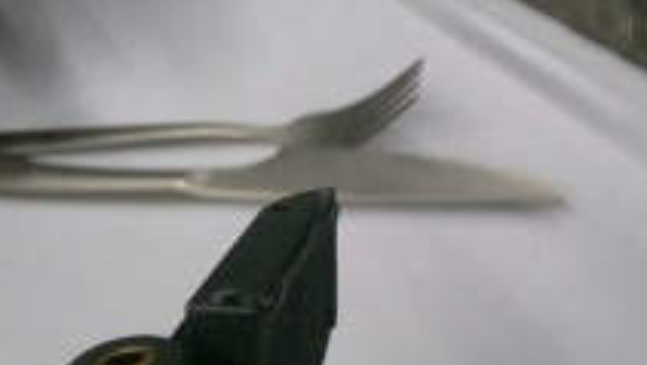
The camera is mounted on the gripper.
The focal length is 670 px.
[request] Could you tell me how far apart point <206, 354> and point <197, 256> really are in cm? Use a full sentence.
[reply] Between point <206, 354> and point <197, 256>, the distance is 15.8 centimeters.
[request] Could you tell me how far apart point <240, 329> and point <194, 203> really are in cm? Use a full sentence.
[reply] Between point <240, 329> and point <194, 203>, the distance is 17.6 centimeters.
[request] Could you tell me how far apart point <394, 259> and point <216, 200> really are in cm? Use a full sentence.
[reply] Between point <394, 259> and point <216, 200>, the distance is 7.1 centimeters.
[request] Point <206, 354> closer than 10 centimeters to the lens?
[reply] Yep.
